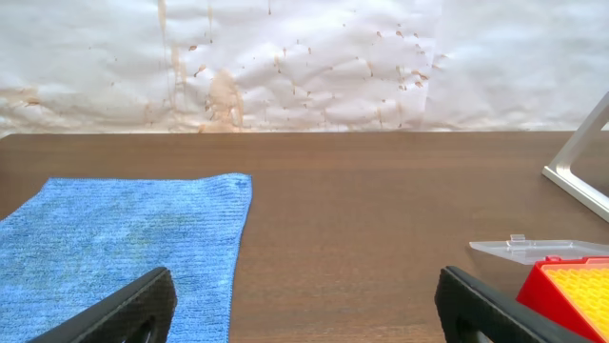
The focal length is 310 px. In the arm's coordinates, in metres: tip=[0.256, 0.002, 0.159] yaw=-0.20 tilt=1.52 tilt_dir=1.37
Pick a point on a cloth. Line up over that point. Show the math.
Cloth: at (115, 238)
Where the gripper would land: below the image
Error right in the image ~ -0.213 m
Error up in the image ~ 0.181 m
Image right, in the arm's axes = (cos(yaw), sin(yaw)) = (cos(-0.20), sin(-0.20)) = (0.980, -0.199)
Image up, in the arm's axes = (-sin(yaw), cos(yaw)) = (0.199, 0.980)
Move = error right * image right + error up * image up = -0.213 * (0.980, -0.199) + 0.181 * (0.199, 0.980) = (-0.173, 0.220) m
Goal = tip + move = (0.256, 0.002) + (-0.173, 0.220) = (0.083, 0.222) m
Length of the move = sqrt((-0.173)**2 + 0.220**2) = 0.280 m
Already lined up (within 0.02 m)? 0.280 >= 0.02, so no
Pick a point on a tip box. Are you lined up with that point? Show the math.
Tip box: at (572, 286)
Where the gripper would land: below the image
Error right in the image ~ 0.204 m
Error up in the image ~ 0.107 m
Image right, in the arm's axes = (cos(yaw), sin(yaw)) = (cos(-0.20), sin(-0.20)) = (0.980, -0.199)
Image up, in the arm's axes = (-sin(yaw), cos(yaw)) = (0.199, 0.980)
Move = error right * image right + error up * image up = 0.204 * (0.980, -0.199) + 0.107 * (0.199, 0.980) = (0.221, 0.064) m
Goal = tip + move = (0.256, 0.002) + (0.221, 0.064) = (0.477, 0.066) m
Length of the move = sqrt(0.221**2 + 0.064**2) = 0.230 m
Lined up (within 0.02 m)? 0.230 >= 0.02, so no
